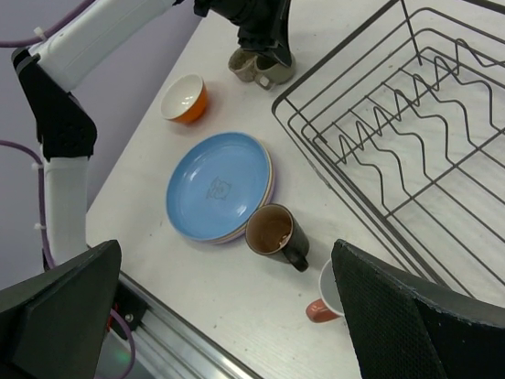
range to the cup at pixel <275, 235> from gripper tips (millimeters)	357
